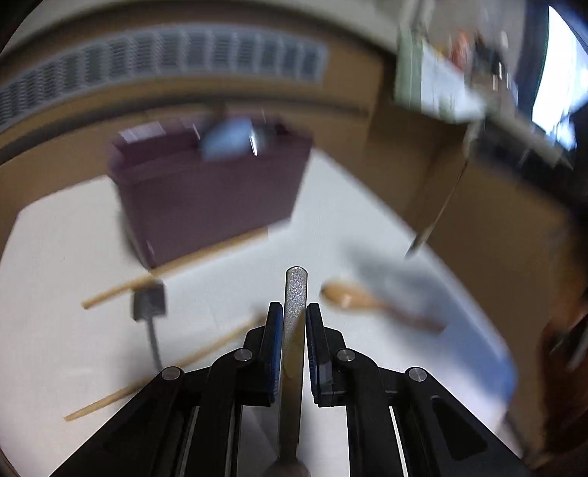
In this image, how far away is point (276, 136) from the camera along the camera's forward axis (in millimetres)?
254

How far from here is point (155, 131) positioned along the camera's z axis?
0.178 metres

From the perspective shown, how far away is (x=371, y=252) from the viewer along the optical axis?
280 millimetres

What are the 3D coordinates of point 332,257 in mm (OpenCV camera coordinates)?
(42, 21, 258)

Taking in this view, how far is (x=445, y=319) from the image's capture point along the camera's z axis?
224mm

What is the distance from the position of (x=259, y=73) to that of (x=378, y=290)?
1.166ft

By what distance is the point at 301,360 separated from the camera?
107 millimetres

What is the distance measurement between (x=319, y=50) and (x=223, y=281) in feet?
1.308

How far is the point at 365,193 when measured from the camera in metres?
0.386

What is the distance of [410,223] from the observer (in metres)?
0.869

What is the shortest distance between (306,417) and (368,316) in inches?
4.43

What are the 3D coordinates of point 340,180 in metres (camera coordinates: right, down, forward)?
(0.082, -0.102, 0.398)

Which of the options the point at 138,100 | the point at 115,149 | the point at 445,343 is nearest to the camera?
the point at 115,149

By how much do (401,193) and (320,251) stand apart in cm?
63.7

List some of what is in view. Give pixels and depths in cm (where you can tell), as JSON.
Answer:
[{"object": "grey spatula", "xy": [150, 310], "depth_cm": 16.5}, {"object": "utensil", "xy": [295, 295]}]

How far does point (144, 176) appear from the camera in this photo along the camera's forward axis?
0.427 ft

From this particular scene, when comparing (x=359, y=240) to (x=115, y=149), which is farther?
(x=359, y=240)
